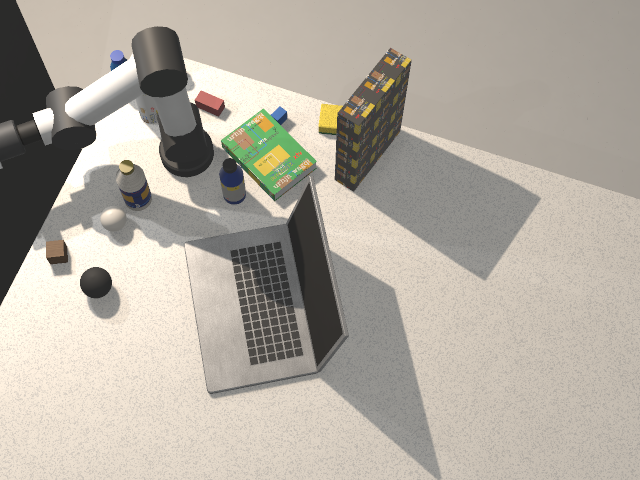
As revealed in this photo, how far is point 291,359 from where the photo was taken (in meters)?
2.031

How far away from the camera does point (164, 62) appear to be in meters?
1.843

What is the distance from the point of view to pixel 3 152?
202.0 cm

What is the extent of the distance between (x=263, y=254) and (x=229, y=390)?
1.006 feet

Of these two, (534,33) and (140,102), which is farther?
(534,33)

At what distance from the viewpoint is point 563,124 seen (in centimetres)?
320.3

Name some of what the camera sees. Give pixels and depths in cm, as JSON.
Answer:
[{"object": "ball", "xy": [113, 218], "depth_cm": 211.3}, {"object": "block", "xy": [209, 103], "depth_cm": 225.9}]

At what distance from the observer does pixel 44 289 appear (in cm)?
210.3

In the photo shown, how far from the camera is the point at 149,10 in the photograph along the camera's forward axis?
3.378 m

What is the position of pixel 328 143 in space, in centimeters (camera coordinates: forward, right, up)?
(225.3, 2.0, 22.2)

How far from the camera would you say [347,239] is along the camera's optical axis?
2155 millimetres

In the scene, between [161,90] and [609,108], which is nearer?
[161,90]

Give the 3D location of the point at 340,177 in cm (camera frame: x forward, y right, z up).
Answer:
(218.4, 4.6, 14.0)

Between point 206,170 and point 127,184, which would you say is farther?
point 206,170

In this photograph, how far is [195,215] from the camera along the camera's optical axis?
2.177m

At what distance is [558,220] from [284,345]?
0.673 m

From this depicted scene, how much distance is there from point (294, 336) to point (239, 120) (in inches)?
21.56

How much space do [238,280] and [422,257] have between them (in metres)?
0.404
